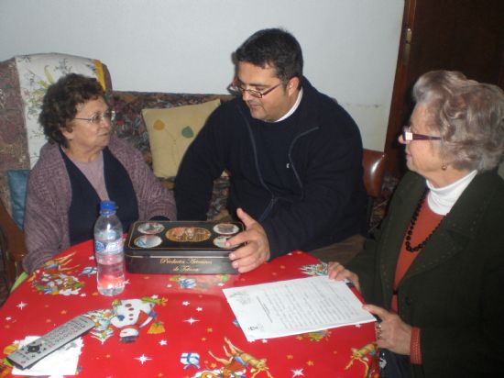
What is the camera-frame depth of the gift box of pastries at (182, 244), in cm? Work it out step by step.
Opposite edges: (124, 250), (231, 250)
True span across the line of sight ~ 31.5 cm
Apparent span = 231 - 124 = 107 px
Focal length ~ 460 px
Depth = focal length * true span / apparent span = 460 * 31.5 / 107 = 135.4 cm
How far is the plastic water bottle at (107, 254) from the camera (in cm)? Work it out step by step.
Opposite edges: (107, 200), (111, 296)
True span across the line of sight ~ 26.8 cm
Apparent span = sqrt((111 - 107)**2 + (296 - 200)**2) = 96 px
Depth = focal length * true span / apparent span = 460 * 26.8 / 96 = 128.4 cm
